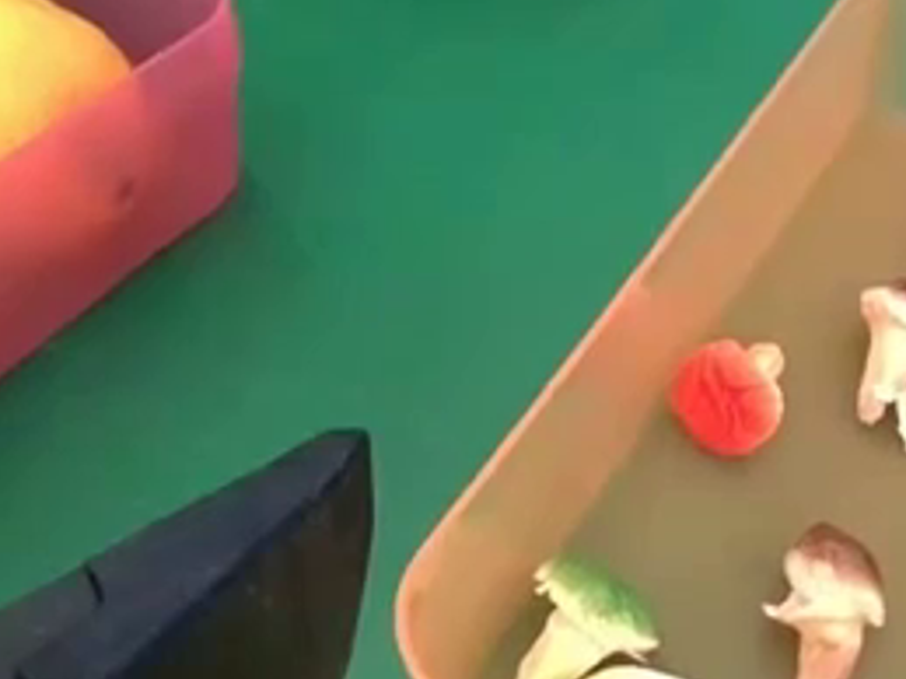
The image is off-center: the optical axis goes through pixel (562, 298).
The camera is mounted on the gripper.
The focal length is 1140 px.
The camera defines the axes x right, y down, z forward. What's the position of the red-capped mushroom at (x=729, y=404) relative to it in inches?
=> [1.6, 1.0, 10.9]
